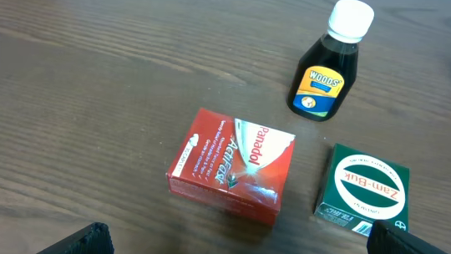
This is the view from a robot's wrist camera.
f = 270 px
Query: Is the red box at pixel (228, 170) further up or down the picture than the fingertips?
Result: The red box at pixel (228, 170) is further up in the picture.
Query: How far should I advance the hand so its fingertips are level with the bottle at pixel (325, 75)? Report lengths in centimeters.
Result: 16.8 cm ahead.
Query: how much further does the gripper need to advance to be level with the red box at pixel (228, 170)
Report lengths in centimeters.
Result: About 10.3 cm along the axis.
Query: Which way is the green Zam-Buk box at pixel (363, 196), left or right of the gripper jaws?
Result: I'd say right.
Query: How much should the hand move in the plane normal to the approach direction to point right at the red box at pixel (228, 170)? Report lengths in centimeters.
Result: The alignment correction needed for the red box at pixel (228, 170) in the gripper's frame is 0.3 cm to the left and 3.8 cm down.
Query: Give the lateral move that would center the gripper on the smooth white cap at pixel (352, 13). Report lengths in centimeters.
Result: For the smooth white cap at pixel (352, 13): 9.0 cm to the right.
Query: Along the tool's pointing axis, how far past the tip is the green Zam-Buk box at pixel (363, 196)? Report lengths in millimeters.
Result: I'd say 97 mm.
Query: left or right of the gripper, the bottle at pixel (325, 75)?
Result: I'd say right.
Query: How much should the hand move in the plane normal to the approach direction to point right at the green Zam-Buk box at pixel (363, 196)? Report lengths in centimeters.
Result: The alignment correction needed for the green Zam-Buk box at pixel (363, 196) in the gripper frame is 10.1 cm to the right and 5.8 cm down.
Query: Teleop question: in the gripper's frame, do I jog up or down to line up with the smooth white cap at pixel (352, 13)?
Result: In the gripper's frame, the vertical direction toward the smooth white cap at pixel (352, 13) is up.
